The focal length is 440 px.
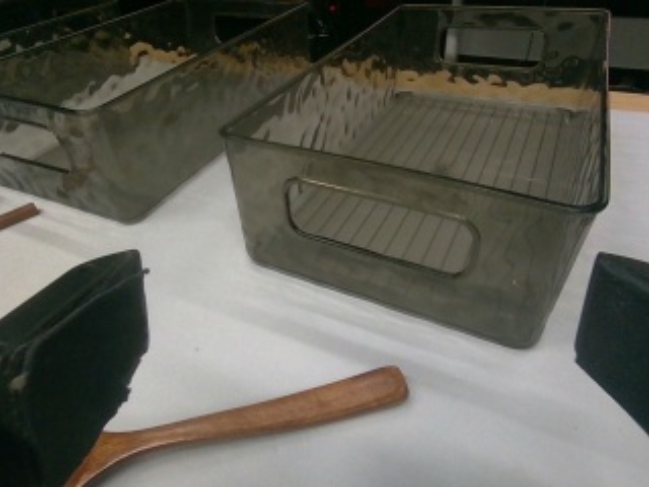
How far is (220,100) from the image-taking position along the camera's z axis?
32.2 cm

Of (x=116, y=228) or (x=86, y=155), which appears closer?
(x=86, y=155)

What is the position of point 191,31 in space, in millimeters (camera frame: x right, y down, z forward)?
(-143, -228, 469)

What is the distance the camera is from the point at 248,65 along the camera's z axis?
342mm

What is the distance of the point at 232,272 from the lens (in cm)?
23.9

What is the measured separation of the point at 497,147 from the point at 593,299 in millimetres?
268

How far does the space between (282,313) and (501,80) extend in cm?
29.3

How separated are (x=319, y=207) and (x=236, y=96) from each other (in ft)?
0.42

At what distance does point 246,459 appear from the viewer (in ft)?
0.53

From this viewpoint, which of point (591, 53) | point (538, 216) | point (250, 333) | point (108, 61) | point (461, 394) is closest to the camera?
point (538, 216)

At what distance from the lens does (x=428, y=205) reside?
0.17 m

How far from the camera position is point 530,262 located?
16.3cm

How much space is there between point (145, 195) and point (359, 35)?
0.602 ft

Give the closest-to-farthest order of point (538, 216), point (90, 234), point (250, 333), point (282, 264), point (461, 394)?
1. point (538, 216)
2. point (461, 394)
3. point (250, 333)
4. point (282, 264)
5. point (90, 234)

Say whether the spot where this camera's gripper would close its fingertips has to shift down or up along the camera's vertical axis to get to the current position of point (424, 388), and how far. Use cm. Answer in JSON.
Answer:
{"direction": "down", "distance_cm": 5.3}

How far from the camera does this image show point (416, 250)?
0.24 m

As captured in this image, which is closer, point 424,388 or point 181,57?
point 424,388

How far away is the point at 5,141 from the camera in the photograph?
29.0 cm

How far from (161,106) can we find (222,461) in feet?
0.68

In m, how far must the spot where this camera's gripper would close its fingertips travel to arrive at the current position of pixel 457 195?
0.07

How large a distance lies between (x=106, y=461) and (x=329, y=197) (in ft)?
0.61

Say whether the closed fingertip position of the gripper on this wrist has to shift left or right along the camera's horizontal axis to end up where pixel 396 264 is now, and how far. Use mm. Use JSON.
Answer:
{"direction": "right", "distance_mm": 25}

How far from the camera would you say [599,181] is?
15.5cm

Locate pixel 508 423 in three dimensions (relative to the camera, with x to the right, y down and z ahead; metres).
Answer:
(0.069, 0.068, 0.168)

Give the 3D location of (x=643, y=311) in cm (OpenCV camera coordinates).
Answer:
(5.1, 1.1, 7.2)

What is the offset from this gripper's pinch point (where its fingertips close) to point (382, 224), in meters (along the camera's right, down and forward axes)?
(0.027, -0.018, 0.147)

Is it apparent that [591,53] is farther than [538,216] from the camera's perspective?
Yes
